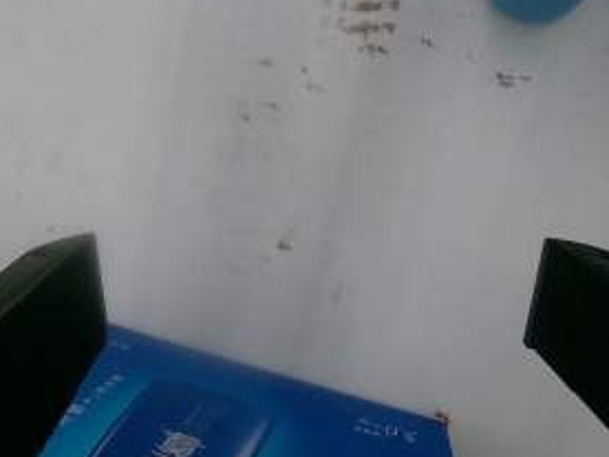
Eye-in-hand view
Q1. The box seen at (241, 440) is how far from the camera?
(a) 21.4 cm (b) 40.7 cm
A1. a

Q2. Can you tell if point (34, 407) is closer to the camera than point (146, 173)?
(a) No (b) Yes
A2. b

Q3. What's the as-the-crow-flies distance from the box seen at (241, 440) to point (283, 193)?
(a) 2.8 cm (b) 6.0 cm (c) 13.2 cm
A3. c

Q4. Where along the depth axis is point (248, 299), counting from the camera?
(a) 181.0 cm (b) 28.5 cm (c) 52.7 cm (d) 97.7 cm
A4. b

Q5. Is point (283, 193) nearer than 20 cm to the camera or not?
(a) Yes (b) No
A5. b

Q6. how far is it point (453, 197) to point (455, 391)
(a) 7.3 cm (b) 10.9 cm
A6. b

Q7. Which is farther out, point (455, 391) or point (60, 376)?
(a) point (60, 376) (b) point (455, 391)
A7. b

